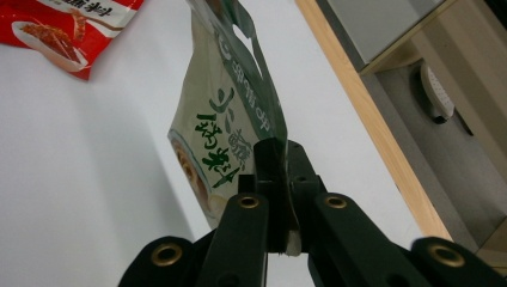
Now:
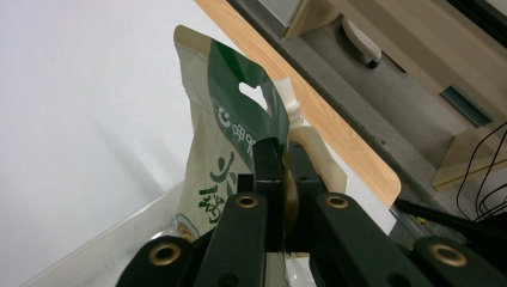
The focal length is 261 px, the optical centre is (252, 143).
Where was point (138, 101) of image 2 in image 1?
hidden
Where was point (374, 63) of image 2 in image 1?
[442, 120]
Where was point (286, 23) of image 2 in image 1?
[367, 60]
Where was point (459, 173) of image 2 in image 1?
[504, 264]
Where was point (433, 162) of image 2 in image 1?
[477, 238]
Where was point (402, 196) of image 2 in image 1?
hidden
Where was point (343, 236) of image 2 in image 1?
on the gripper
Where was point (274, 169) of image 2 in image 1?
on the gripper
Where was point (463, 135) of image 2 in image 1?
out of view
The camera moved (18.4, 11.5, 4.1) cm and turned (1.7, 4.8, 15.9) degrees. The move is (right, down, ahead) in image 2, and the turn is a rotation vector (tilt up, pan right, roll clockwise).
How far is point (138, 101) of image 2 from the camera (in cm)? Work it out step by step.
Same point in image 1: hidden, so can't triangulate
Estimated depth ≈ 29.6 cm
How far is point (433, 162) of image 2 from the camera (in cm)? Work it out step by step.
Same point in image 1: (477, 238)
Lens distortion: small
With the camera's turn undone = (477, 238) rotated by (-1.7, -4.8, -15.9) degrees = (460, 181)
Disparity in x = 460 − 433 = 27 px
Pixels from centre = 460 − 252 = 208 px
Depth = (focal length × move right − pixels from centre × move ahead) / disparity = (261 × 18.4 − 208 × 4.1) / 27 = (4802.4 − 852.8) / 27 = 3949.6 / 27 = 146.3 cm
